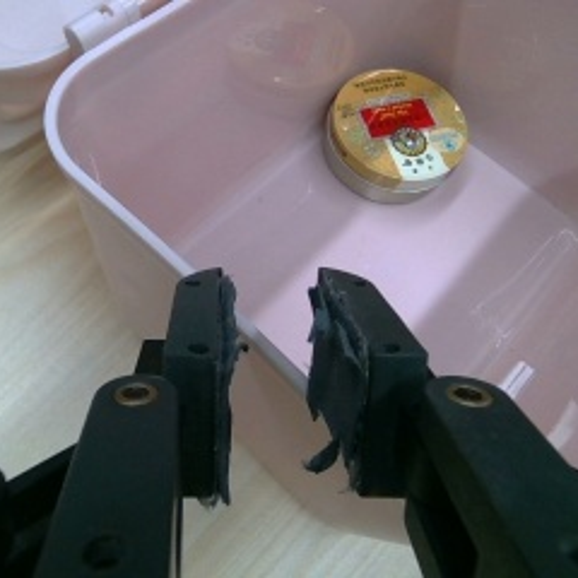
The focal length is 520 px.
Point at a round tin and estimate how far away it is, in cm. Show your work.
Position in the image: (393, 121)
Edges: (328, 136), (466, 136)
Apparent size = 466 - 328 = 138 px
Physical size ~ 6.9 cm
Depth = focal length * physical size / apparent size = 520 * 6.9 / 138 = 26.0 cm
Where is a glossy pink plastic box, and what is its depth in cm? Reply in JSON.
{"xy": [555, 270], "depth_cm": 26.2}
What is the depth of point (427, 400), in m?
0.070
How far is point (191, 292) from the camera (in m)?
0.095
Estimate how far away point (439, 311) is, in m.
0.250
